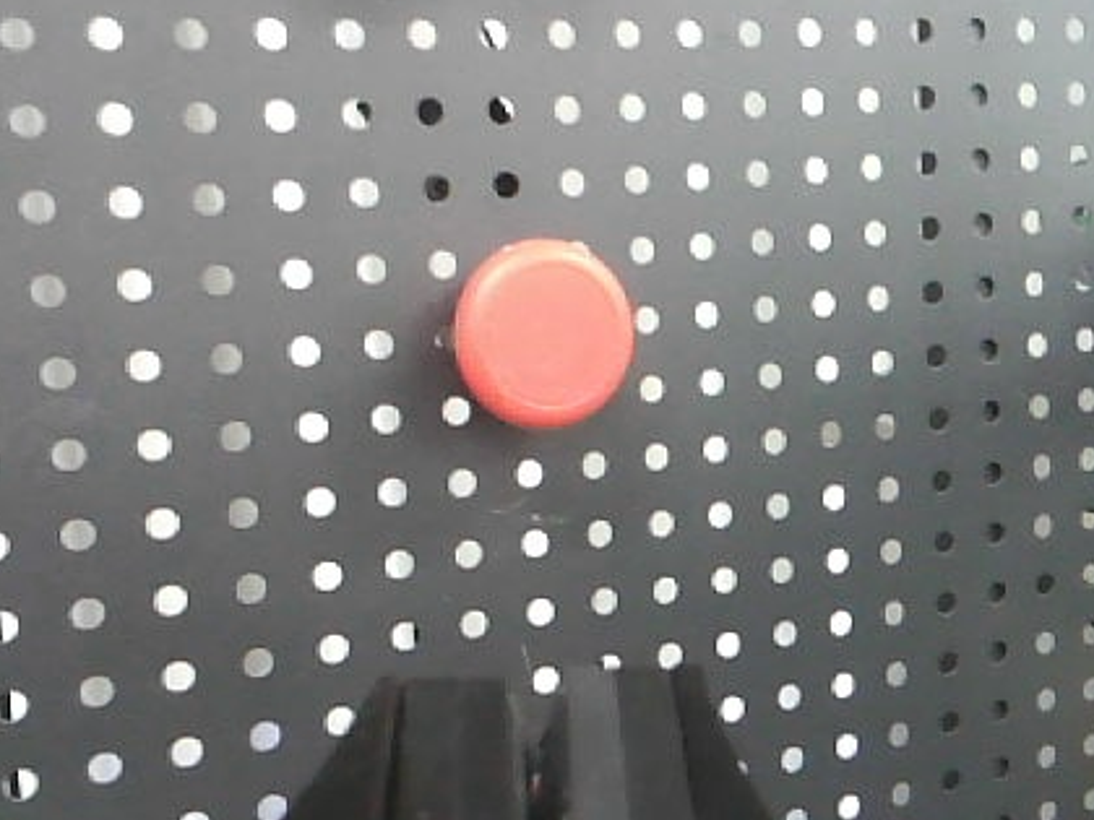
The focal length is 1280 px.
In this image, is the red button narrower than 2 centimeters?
nope
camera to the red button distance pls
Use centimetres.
approx. 26 centimeters
